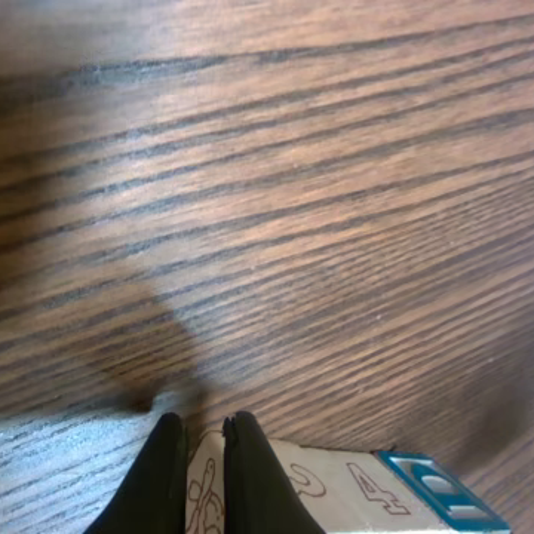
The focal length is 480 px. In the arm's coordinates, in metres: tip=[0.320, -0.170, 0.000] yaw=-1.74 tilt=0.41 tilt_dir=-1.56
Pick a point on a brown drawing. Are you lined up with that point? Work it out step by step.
Brown drawing: pixel (373, 491)
Going straight down, the gripper lands at: (174, 405)
Error right in the picture ≈ 0.047 m
Error up in the picture ≈ -0.030 m
Picture right, in the arm's axes = (cos(yaw), sin(yaw)) = (cos(-1.74), sin(-1.74)) = (-0.168, -0.986)
Picture up, in the arm's axes = (-sin(yaw), cos(yaw)) = (0.986, -0.168)
Move = error right * picture right + error up * picture up = 0.047 * (-0.168, -0.986) + (-0.030) * (0.986, -0.168) = (-0.037, -0.041) m
Target = tip + move = (0.320, -0.170) + (-0.037, -0.041) = (0.283, -0.211) m
Length of the move = sqrt((-0.037)^2 + (-0.041)^2) = 0.055 m
Lined up (within 0.02 m)? 0.055 >= 0.02, so no
